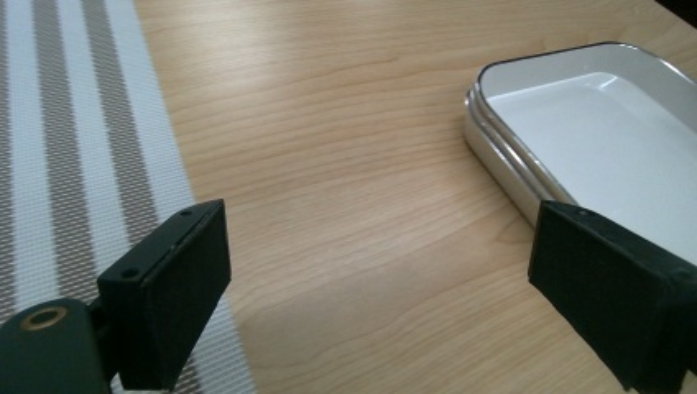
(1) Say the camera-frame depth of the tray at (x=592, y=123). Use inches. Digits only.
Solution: 8.8
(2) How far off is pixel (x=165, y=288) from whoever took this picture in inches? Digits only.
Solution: 2.5
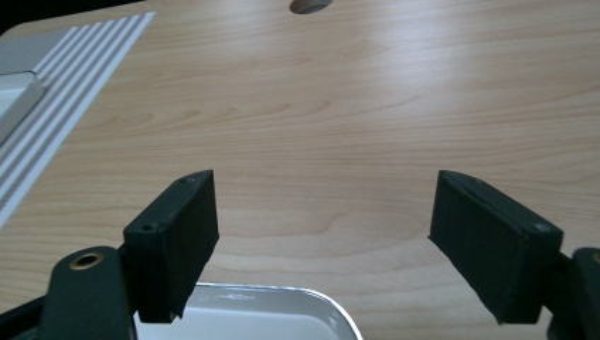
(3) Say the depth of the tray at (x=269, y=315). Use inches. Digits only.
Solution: 6.2
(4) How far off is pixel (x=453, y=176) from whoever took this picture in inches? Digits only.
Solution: 3.5
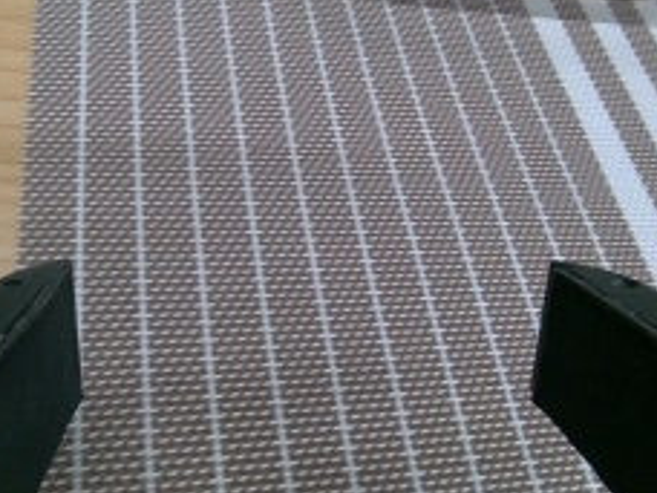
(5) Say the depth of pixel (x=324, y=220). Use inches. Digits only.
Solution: 5.9
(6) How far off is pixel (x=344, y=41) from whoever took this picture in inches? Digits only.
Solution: 7.2
